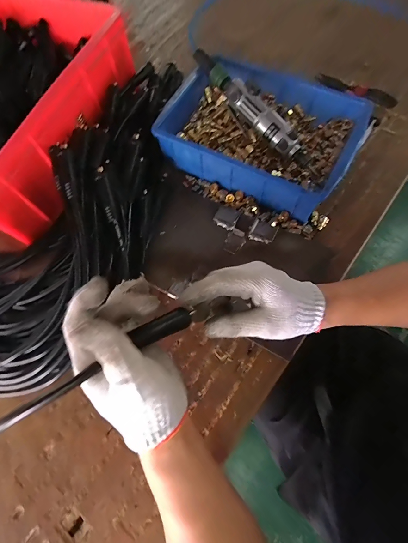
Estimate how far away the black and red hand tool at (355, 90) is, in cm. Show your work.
Edges: (316, 76), (396, 104)
Physical span across the view ≈ 16.5 cm
Apparent span = √((396 - 316)² + (104 - 76)²) = 85 px
Focal length ≈ 270 px
Distance from the camera = focal length × physical span / apparent span = 270 × 16.5 / 85 = 52.4 cm
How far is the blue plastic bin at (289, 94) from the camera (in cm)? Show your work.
Edges: (174, 94), (348, 168)
Physical span across the view ≈ 32.2 cm
Apparent span = √((348 - 174)² + (168 - 94)²) = 189 px
Distance from the camera = focal length × physical span / apparent span = 270 × 32.2 / 189 = 46.0 cm
